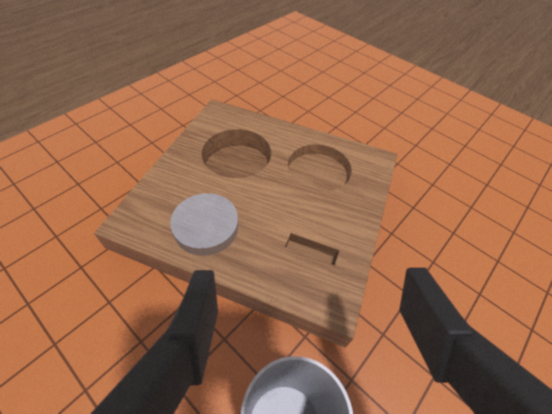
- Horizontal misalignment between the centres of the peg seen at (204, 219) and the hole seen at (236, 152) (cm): 6.8
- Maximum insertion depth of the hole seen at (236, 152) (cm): 1.7
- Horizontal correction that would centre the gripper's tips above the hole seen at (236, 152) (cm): 13.9
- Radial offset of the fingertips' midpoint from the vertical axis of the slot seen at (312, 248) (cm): 5.7
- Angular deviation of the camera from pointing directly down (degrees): 37
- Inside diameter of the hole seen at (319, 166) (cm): 4.6
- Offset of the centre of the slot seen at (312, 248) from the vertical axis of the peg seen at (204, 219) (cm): 6.6
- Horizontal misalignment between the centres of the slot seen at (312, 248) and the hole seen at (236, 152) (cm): 9.4
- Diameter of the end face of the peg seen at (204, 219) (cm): 3.9
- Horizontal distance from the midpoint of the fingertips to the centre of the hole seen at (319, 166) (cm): 12.5
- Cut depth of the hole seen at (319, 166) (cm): 1.0
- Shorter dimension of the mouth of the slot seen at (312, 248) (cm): 1.1
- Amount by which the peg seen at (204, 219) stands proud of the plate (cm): 0.9
